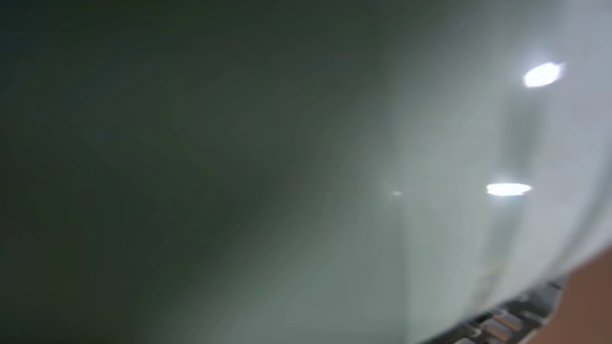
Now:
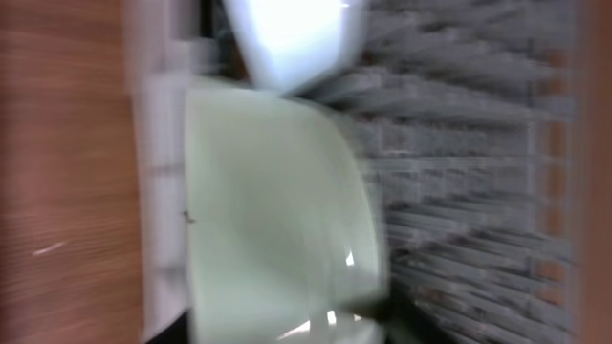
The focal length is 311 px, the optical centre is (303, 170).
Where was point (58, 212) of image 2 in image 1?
out of view
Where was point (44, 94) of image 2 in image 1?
out of view
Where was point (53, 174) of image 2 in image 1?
out of view
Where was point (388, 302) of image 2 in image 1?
on the gripper
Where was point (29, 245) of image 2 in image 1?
out of view
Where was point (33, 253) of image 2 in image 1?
out of view
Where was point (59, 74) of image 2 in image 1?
out of view
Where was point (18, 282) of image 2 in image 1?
out of view
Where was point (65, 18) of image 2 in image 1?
out of view
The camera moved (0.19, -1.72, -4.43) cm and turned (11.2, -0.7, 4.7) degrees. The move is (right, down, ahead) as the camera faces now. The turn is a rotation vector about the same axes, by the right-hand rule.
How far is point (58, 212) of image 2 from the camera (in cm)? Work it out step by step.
In image 1: out of view, so can't triangulate
Estimated depth ~ 18.2 cm
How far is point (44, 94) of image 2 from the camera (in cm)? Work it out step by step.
In image 1: out of view, so can't triangulate
Estimated depth ~ 17.8 cm
